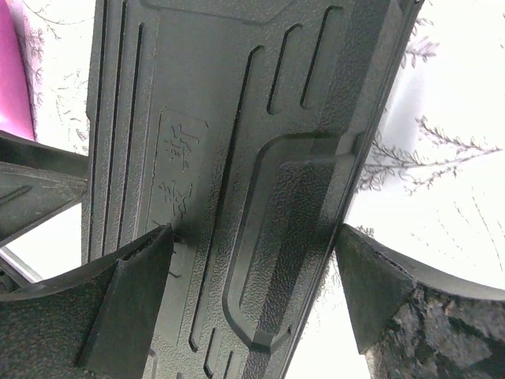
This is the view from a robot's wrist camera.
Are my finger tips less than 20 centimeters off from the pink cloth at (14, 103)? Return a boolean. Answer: false
